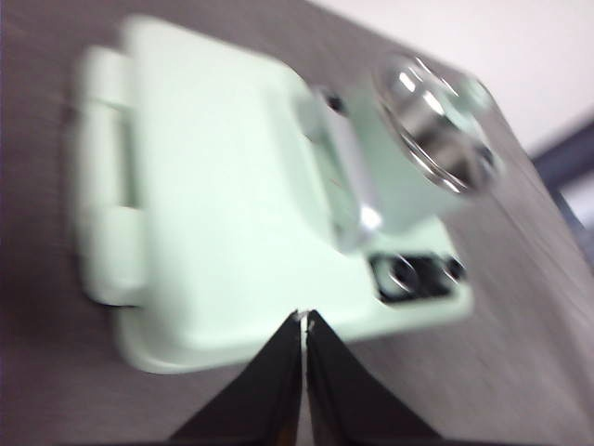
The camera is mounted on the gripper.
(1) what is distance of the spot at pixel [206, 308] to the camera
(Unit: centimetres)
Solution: Somewhere near 23 centimetres.
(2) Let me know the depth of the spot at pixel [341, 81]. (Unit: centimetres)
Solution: I'd say 62 centimetres.
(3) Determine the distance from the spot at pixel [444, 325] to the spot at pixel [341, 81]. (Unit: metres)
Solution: Roughly 0.37 metres.
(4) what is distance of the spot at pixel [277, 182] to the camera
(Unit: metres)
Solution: Estimated at 0.31 metres.
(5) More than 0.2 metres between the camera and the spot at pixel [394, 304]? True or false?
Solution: True
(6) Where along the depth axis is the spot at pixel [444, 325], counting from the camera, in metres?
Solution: The depth is 0.48 metres.
